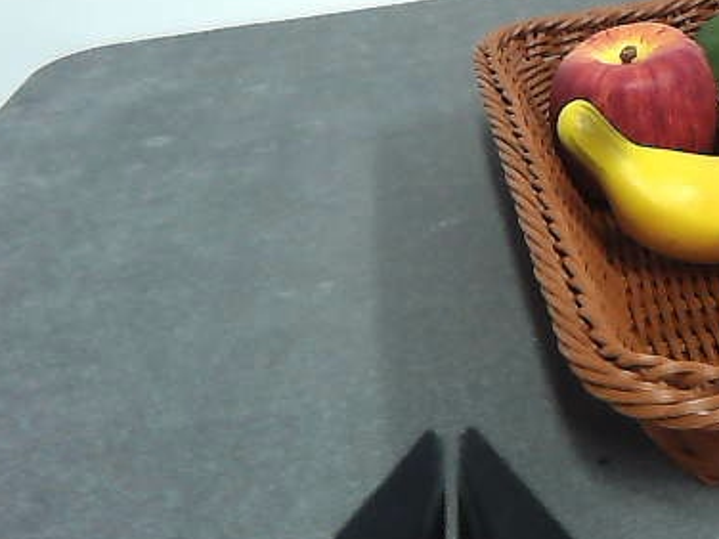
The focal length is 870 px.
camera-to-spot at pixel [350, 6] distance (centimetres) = 70.0
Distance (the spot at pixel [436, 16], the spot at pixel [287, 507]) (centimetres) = 47.8
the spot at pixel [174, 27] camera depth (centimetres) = 70.9
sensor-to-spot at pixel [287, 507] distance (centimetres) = 27.9
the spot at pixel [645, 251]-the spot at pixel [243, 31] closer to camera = spot at pixel [645, 251]
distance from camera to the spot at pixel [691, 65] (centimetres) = 33.1
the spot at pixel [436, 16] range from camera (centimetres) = 66.5
